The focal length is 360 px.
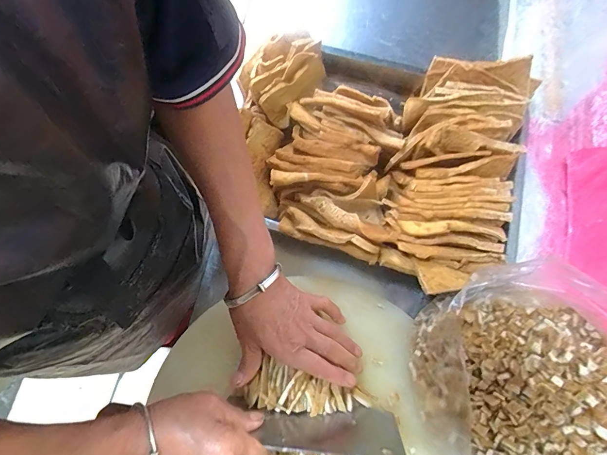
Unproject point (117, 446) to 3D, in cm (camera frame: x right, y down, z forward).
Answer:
(-14.3, 16.8, 26.7)

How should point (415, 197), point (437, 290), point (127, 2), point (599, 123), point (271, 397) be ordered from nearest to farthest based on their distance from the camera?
point (127, 2)
point (271, 397)
point (437, 290)
point (415, 197)
point (599, 123)

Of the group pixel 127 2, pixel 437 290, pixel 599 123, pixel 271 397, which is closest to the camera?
pixel 127 2

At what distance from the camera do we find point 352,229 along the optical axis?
1.384ft

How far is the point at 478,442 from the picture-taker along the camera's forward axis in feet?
1.245

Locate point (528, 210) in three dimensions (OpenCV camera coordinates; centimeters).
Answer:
(30.3, -2.3, 52.2)

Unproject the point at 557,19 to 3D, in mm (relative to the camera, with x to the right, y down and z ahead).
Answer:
(373, -308, 571)

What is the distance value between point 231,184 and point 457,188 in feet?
0.940

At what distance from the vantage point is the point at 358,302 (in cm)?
44.8

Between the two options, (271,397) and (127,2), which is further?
(271,397)

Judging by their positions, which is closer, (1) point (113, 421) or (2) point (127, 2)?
(2) point (127, 2)

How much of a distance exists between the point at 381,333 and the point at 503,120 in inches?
12.15

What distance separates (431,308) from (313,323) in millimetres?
148

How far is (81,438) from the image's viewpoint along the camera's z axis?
0.847 feet

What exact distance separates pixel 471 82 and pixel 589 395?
1.227 ft

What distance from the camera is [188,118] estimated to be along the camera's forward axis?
11.60 inches

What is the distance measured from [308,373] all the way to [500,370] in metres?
0.191

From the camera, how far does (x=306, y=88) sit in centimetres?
51.2

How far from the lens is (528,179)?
530 mm

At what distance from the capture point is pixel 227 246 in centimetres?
33.7

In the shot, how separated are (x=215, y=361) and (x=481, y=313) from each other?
1.038ft

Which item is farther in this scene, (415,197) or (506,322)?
(415,197)

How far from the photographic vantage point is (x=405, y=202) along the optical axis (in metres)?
0.460
